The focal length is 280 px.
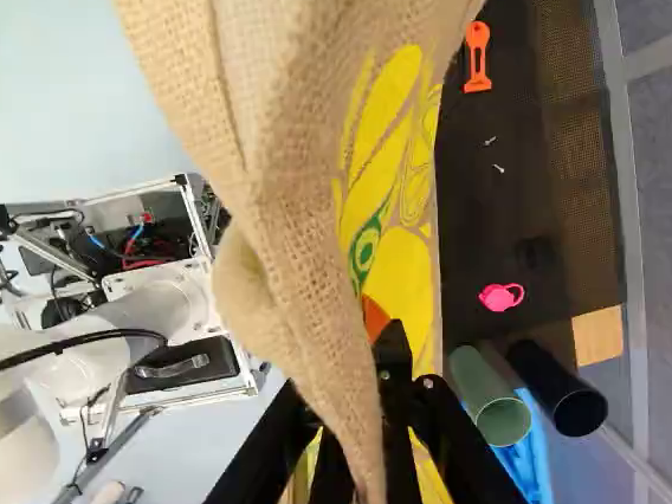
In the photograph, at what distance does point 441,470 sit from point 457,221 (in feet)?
1.607

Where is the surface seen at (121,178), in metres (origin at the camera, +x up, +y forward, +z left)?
(0.293, 1.202, 0.846)

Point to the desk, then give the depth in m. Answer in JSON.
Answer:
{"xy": [573, 239], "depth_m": 0.508}

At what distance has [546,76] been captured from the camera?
0.463 metres

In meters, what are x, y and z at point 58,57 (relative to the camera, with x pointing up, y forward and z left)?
(0.736, 1.133, 1.046)

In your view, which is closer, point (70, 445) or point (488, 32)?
point (488, 32)

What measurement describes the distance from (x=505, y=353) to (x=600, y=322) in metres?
0.209

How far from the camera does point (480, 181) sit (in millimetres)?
509

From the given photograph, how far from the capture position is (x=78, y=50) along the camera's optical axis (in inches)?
44.18

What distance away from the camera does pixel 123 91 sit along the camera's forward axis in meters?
1.139

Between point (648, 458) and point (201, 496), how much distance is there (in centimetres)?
183.2

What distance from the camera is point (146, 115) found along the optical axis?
115.0 cm

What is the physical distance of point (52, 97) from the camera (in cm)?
116.4

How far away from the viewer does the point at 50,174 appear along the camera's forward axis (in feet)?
4.011

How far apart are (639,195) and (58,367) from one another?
1.001 meters

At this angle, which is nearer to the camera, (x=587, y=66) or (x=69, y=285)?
(x=587, y=66)

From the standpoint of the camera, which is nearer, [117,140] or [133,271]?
[133,271]

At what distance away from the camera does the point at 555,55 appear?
455 mm
